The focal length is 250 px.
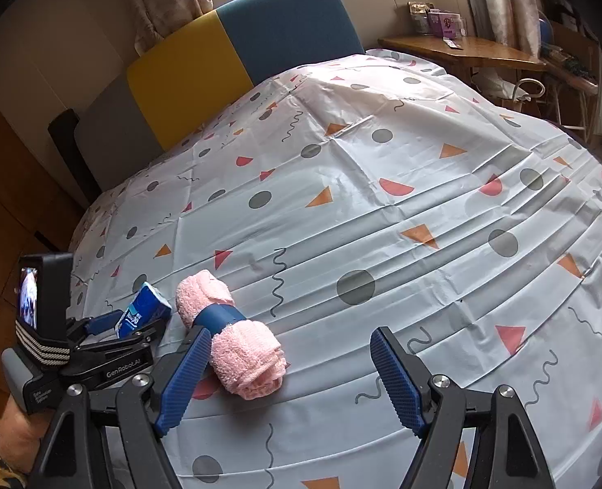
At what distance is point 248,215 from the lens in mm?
292

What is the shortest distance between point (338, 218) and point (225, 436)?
0.218 metres

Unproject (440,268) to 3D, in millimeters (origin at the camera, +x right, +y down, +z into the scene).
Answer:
(112, 17, 177)

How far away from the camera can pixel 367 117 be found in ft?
1.026

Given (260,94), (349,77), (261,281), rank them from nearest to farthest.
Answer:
(261,281) < (349,77) < (260,94)

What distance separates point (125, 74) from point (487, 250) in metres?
1.048

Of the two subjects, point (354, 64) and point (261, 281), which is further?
point (354, 64)

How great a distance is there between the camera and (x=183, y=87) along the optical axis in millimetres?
626

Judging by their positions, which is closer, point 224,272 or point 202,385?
point 202,385

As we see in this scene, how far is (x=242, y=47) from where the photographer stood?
1.879 ft

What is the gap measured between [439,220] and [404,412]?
0.181 m

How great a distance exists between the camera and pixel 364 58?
442 millimetres

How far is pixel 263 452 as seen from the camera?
13.2 centimetres

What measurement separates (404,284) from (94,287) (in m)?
0.478

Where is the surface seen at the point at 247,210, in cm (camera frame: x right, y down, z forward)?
(-6.5, -4.2, 29.9)

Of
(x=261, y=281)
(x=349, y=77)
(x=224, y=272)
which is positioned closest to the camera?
(x=261, y=281)

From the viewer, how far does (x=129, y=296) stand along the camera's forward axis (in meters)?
0.281

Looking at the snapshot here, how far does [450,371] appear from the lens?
0.131 metres

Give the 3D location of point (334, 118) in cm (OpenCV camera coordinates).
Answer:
(5.1, -18.7, 33.8)

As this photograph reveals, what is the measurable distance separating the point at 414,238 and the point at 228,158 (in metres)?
0.343

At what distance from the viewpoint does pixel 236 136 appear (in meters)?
0.456

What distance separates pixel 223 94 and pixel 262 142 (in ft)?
1.439

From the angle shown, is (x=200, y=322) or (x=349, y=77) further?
(x=349, y=77)
